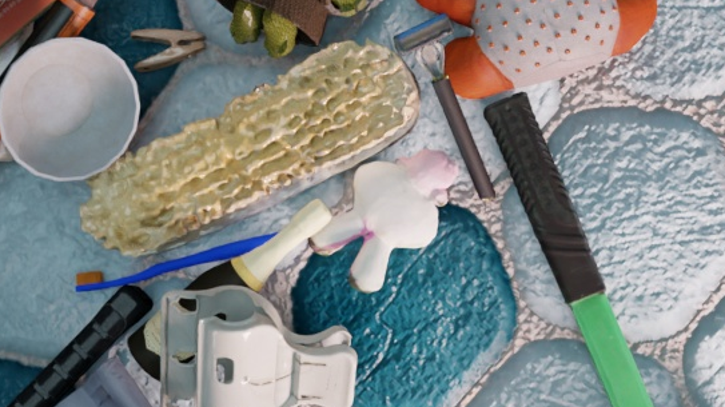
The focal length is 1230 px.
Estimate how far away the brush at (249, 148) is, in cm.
92.6
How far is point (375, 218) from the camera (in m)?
0.896
